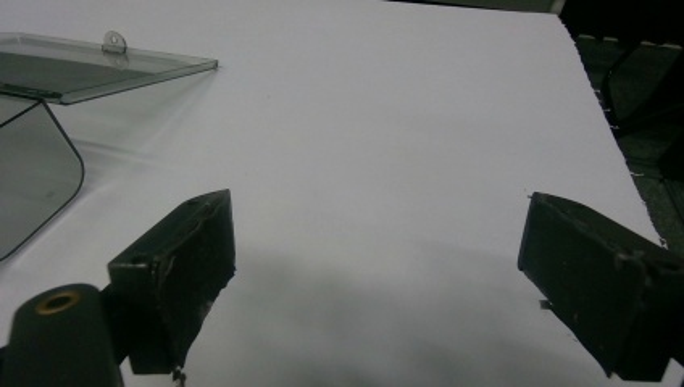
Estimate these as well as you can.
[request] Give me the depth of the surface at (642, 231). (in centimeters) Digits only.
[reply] 15.3
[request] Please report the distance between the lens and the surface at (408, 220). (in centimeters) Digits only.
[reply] 15.9
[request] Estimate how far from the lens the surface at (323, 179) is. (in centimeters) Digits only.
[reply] 17.5
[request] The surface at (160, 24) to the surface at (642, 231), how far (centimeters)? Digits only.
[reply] 37.0
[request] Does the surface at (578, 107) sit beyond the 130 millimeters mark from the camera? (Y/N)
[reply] Y.
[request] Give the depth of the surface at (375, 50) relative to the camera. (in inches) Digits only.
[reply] 11.0
